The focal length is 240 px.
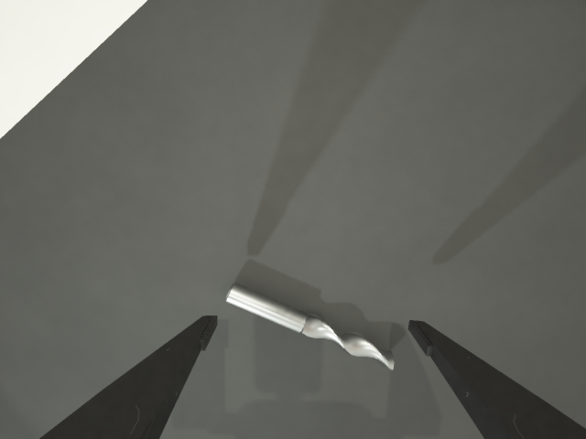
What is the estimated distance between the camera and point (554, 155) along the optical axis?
11.0 centimetres

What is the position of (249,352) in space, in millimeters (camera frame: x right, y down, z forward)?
(-24, 75, 136)

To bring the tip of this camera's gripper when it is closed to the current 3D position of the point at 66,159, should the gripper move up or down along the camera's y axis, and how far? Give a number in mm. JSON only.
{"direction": "up", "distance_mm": 76}

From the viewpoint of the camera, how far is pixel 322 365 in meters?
0.137

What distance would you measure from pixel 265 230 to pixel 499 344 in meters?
0.142

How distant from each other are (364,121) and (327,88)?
0.072 ft

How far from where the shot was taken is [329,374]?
0.138m

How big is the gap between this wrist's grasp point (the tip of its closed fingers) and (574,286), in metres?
0.136

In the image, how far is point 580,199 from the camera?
0.114m

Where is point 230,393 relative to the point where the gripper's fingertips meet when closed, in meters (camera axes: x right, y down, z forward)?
(-0.046, 0.056, 0.031)

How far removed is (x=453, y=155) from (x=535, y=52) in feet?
0.166

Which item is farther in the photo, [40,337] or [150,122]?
[40,337]

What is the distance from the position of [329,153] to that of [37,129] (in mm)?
136

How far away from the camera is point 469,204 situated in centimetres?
11.6

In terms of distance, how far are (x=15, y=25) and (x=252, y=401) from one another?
0.218 meters

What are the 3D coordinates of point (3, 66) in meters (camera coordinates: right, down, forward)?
(-0.129, -0.068, 0.107)

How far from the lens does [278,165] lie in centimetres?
11.4

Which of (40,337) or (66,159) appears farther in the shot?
(40,337)

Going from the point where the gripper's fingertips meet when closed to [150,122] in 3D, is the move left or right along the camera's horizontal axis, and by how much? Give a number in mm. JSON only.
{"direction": "left", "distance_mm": 74}

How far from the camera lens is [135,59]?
106mm

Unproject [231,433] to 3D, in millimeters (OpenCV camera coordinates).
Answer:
(-38, 132, 149)

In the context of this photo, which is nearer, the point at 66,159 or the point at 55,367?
the point at 66,159

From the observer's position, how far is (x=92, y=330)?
0.135m

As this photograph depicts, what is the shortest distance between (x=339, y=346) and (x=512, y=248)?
101 millimetres

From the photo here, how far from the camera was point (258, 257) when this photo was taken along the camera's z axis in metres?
0.124
